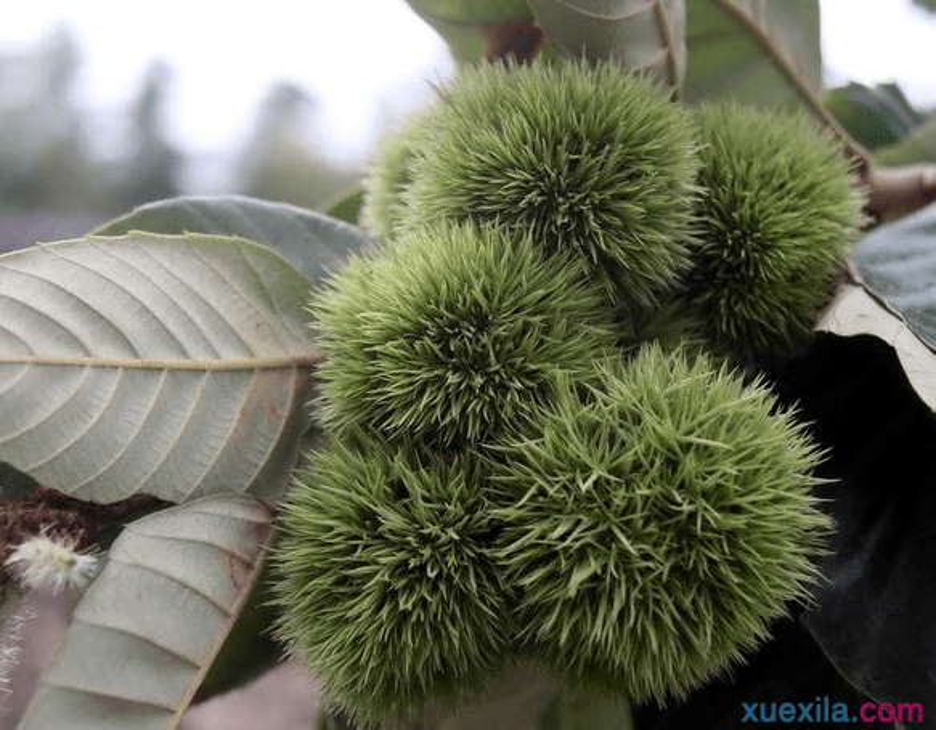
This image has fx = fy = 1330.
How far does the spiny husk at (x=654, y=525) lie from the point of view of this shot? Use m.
0.22 meters

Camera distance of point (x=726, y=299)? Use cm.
26 centimeters

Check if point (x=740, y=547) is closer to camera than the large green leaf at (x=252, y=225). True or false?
true

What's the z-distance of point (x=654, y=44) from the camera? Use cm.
28 centimeters

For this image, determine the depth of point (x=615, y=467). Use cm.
23 centimeters

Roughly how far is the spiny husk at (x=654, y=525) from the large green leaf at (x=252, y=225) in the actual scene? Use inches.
5 inches

